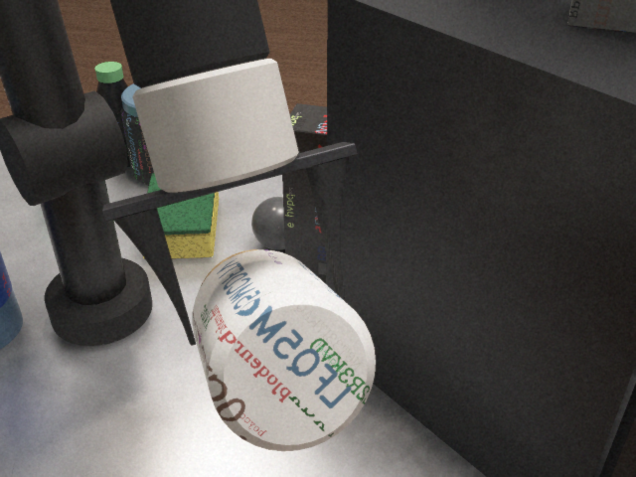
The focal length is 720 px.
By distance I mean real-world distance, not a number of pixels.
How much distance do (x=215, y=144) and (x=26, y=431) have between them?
1.206 ft

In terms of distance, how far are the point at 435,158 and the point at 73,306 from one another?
36.5 cm

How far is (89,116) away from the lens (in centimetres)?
55.5

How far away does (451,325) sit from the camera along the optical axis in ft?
1.64

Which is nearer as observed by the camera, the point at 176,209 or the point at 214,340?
the point at 214,340

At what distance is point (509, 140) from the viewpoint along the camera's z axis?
39.5 cm

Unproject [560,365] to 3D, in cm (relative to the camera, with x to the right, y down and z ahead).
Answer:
(14.6, 7.6, 43.4)

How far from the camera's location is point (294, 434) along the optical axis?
33.2cm

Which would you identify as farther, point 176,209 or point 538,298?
point 176,209

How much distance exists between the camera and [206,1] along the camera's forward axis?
1.033 ft

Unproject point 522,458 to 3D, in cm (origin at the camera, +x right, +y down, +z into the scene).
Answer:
(14.1, 15.2, 49.8)

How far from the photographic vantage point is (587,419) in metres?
0.43

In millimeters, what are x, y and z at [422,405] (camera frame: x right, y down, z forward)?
(82, 131, 568)

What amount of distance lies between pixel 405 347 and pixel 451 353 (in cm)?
4.9

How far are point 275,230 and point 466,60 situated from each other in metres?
0.36

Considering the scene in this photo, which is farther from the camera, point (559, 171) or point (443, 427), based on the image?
point (443, 427)

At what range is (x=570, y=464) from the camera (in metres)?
0.46

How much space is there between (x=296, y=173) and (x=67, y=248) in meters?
0.20

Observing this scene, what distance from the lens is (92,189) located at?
1.908 feet

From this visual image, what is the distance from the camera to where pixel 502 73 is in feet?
1.25

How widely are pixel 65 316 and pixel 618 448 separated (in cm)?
45.1

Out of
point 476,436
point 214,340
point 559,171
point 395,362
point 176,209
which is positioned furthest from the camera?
point 176,209

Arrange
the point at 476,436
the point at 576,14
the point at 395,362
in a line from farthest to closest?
the point at 395,362, the point at 476,436, the point at 576,14
